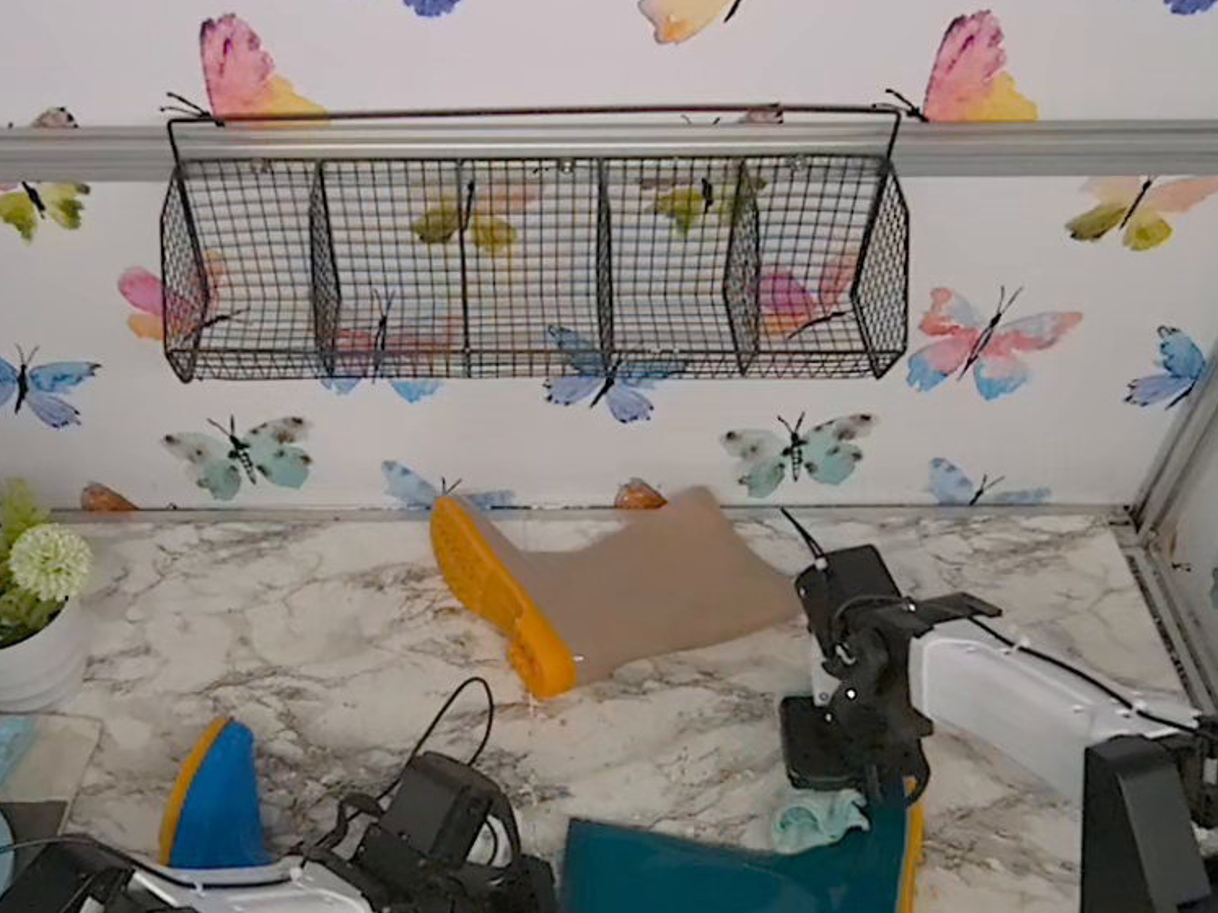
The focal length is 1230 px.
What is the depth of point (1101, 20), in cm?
90.1
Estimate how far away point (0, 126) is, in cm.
95.3
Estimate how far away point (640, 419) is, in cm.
119.1
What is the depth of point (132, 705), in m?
1.092
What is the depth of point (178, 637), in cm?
113.6
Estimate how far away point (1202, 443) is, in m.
1.174
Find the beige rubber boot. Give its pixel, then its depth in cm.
(564, 622), 107.1 cm
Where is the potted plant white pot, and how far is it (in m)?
(35, 666), 1.020 m
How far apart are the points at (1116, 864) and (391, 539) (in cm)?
79.1
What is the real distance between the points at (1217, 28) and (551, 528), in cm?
67.1
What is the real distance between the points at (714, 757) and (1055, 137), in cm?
55.2
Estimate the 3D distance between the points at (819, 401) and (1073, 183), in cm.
28.0
